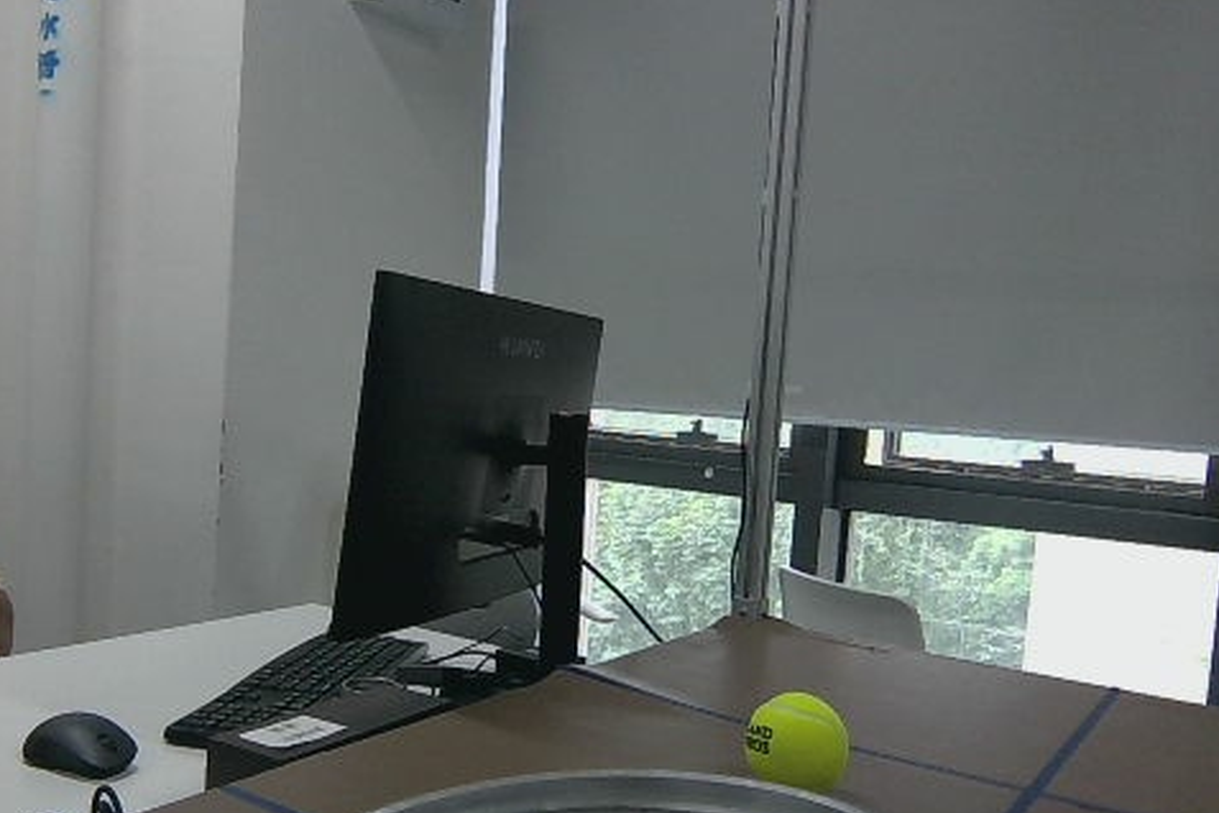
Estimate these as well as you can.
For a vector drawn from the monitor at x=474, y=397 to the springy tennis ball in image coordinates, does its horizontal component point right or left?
right
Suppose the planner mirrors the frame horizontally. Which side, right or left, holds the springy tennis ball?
left
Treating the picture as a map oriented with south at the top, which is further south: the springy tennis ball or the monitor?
the monitor
